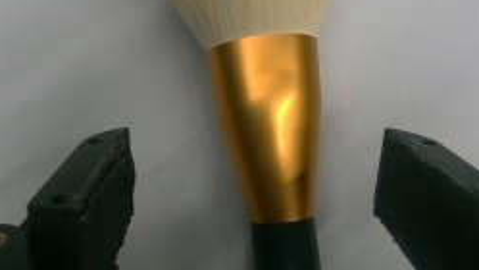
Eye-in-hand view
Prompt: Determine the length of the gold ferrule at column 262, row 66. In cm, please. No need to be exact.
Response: 5 centimetres

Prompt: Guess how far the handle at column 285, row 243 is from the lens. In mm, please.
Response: 107 millimetres

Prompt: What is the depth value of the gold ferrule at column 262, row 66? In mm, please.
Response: 104 millimetres

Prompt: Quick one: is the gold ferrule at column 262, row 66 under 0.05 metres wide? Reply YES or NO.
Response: YES

